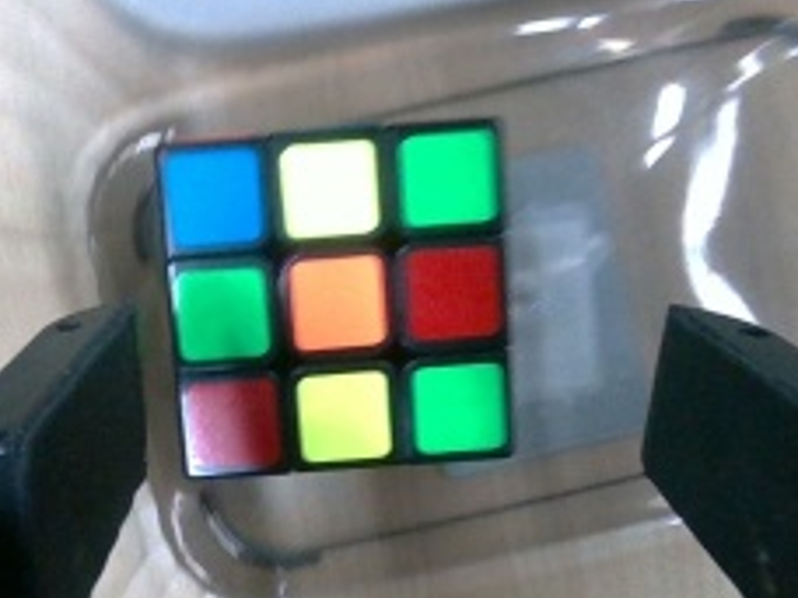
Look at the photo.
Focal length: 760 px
(1) Quick one: depth of the colour cube, in centimetres?
Solution: The distance between the camera and the colour cube comes out to 12.3 cm.
(2) How much jaw opening does the colour cube require, in centimetres?
Solution: The colour cube measures 5.4 cm across.
